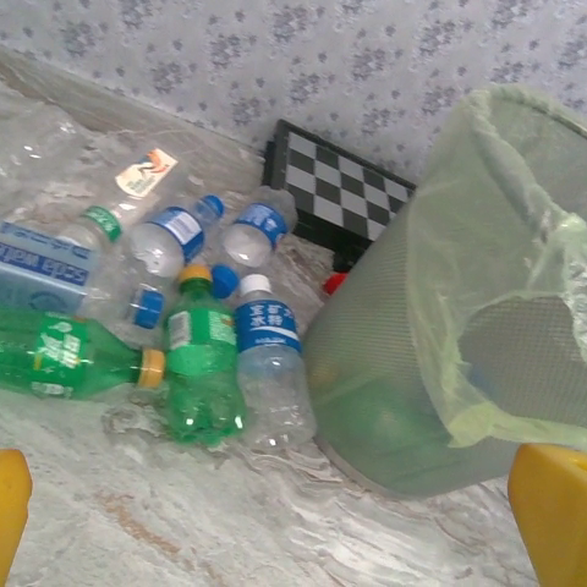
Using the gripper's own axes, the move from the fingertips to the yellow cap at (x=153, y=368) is 8.6 centimetres left, 13.8 centimetres down and 23.7 centimetres forward.
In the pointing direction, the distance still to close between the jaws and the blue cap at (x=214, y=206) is 43.6 centimetres.
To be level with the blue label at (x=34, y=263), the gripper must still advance 26.2 centimetres.
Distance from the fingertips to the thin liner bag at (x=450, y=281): 21.1 centimetres.
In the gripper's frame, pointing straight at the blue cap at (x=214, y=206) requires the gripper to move down.
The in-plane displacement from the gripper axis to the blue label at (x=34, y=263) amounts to 17.3 centimetres left and 6.2 centimetres down.
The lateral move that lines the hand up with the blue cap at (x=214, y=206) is 5.5 centimetres left.
